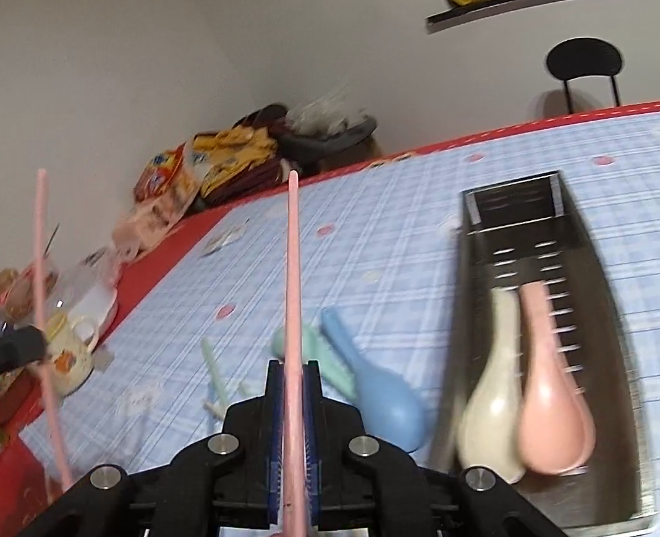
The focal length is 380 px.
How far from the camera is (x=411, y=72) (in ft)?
3.760

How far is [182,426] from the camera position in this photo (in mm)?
282

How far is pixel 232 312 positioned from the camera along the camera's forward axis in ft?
1.348

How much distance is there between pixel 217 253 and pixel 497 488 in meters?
0.572

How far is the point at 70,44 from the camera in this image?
0.750m

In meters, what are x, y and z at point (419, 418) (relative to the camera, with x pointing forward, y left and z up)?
(0.197, -0.051, -0.083)

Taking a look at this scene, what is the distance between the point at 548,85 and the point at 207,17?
128.2 cm

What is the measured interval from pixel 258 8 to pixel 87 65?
671 millimetres

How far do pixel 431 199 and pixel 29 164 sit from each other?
34.71 inches

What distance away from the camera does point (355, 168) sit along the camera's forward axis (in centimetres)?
64.0

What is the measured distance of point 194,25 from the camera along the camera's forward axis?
1173mm

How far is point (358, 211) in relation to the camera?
1.600ft

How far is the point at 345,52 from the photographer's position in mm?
1179

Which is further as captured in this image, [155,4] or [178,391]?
[155,4]

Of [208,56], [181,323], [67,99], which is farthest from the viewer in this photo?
[208,56]

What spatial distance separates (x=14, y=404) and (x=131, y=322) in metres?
0.270

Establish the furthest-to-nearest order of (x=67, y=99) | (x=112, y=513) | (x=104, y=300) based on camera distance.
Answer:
(x=67, y=99), (x=104, y=300), (x=112, y=513)

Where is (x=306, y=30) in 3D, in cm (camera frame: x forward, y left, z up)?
(116.4, 6.2, 84.6)

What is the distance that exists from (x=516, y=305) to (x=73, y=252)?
0.917 meters

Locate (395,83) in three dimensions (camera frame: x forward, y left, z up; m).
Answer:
(1.193, -0.237, 0.633)

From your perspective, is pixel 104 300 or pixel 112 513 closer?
pixel 112 513

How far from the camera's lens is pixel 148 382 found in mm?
362

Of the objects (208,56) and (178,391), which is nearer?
(178,391)
